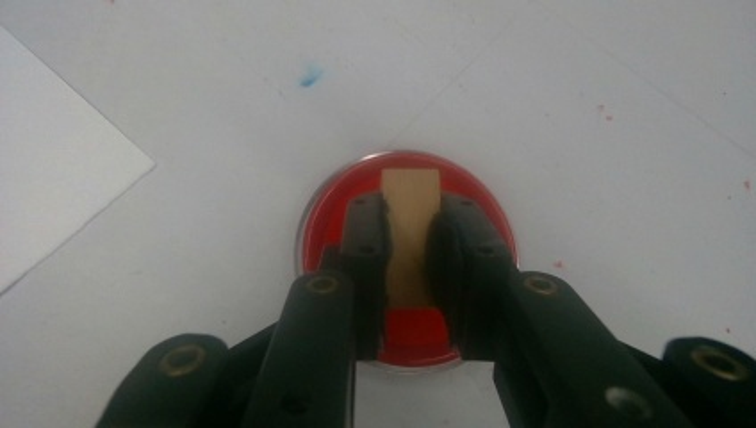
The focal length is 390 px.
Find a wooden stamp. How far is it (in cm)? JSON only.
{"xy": [407, 214], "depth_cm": 9.7}
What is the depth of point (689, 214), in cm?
17.1
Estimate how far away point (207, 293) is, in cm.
13.7
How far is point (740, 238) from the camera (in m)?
0.170
